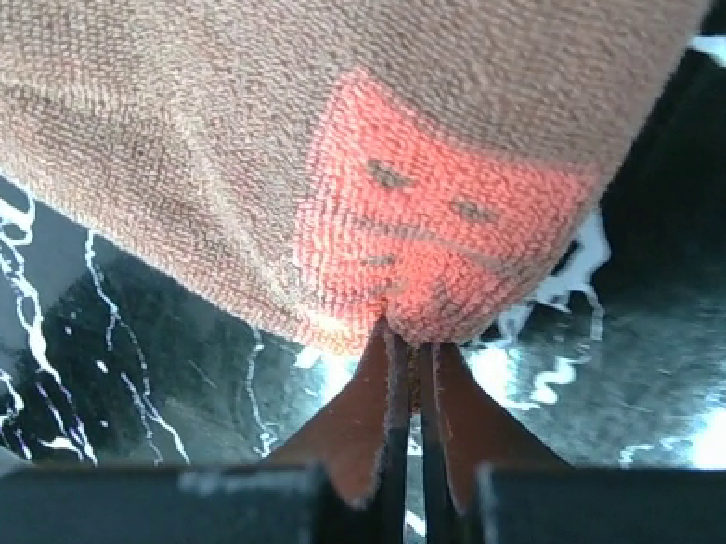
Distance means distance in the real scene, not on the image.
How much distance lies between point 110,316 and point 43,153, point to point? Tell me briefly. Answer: My estimate is 3.0 inches.
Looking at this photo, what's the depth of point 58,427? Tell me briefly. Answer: 10.9 inches.
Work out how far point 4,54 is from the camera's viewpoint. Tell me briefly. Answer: 5.5 inches, roughly.
